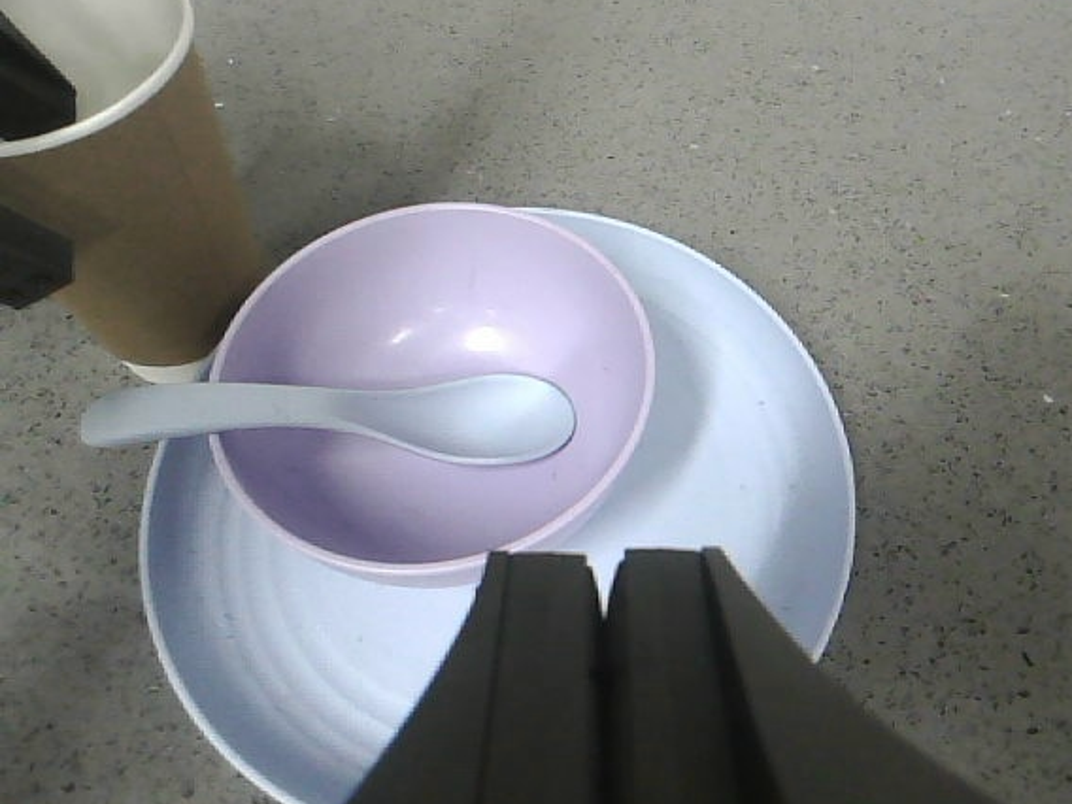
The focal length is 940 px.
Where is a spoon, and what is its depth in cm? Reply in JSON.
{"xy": [484, 419], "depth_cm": 33.2}
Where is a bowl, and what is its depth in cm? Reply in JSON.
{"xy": [421, 295], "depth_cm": 33.7}
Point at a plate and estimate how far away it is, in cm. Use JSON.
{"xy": [299, 663], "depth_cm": 28.4}
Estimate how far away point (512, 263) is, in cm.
32.9
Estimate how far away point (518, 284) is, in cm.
33.3
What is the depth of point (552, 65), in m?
0.458
